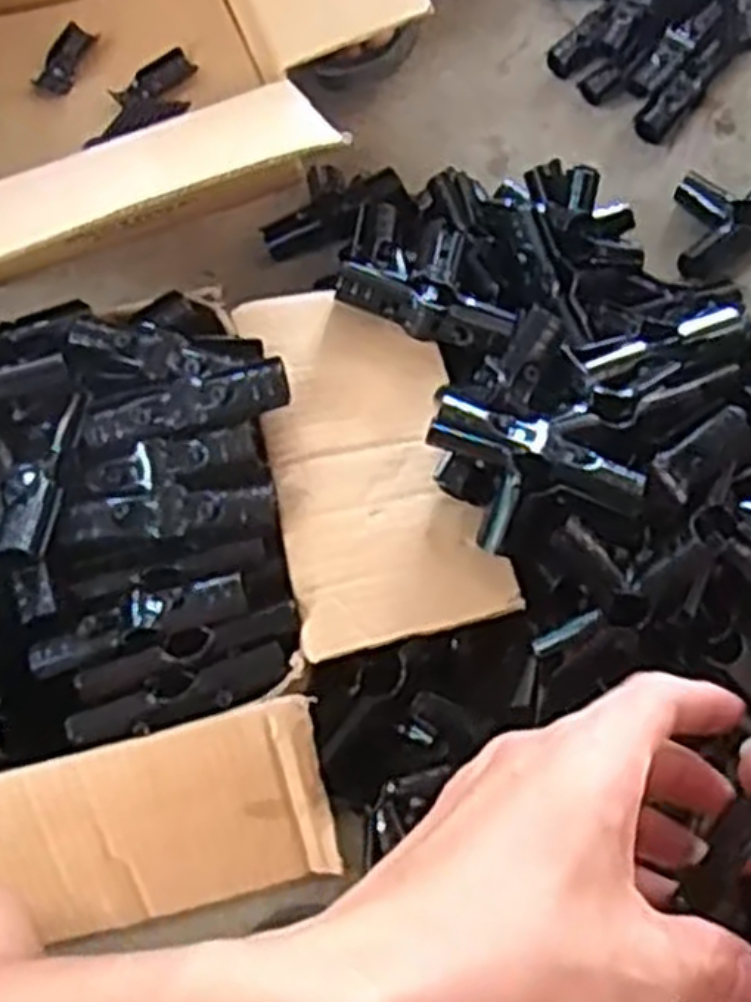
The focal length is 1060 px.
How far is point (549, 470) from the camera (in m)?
0.623
